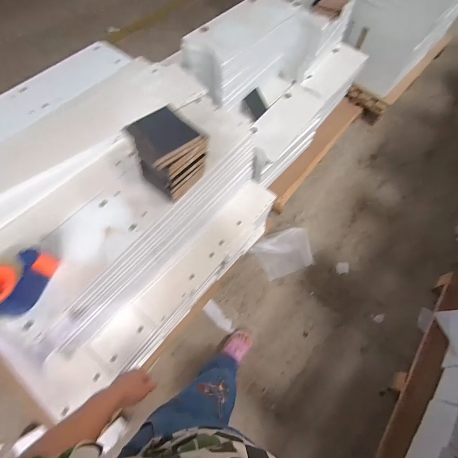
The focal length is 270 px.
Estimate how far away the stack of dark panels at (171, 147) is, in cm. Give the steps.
Edge pixels: (131, 123), (199, 179)
True size ≈ 21.0 cm
Size in the image = √((199 − 131)² + (179 − 123)²) = 88 px
Depth = focal length × true size / size in the image = 270 × 21.0 / 88 = 64.4 cm
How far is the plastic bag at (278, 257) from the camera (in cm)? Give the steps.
Edge pixels: (251, 253), (306, 230)
True size ≈ 30.4 cm
Size in the image = √((306 − 251)² + (253 − 230)²) = 60 px
Depth = focal length × true size / size in the image = 270 × 30.4 / 60 = 136.8 cm
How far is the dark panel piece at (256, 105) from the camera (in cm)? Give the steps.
Edge pixels: (249, 93), (261, 116)
True size ≈ 12.4 cm
Size in the image = √((261 − 249)² + (116 − 93)²) = 26 px
Depth = focal length × true size / size in the image = 270 × 12.4 / 26 = 128.8 cm
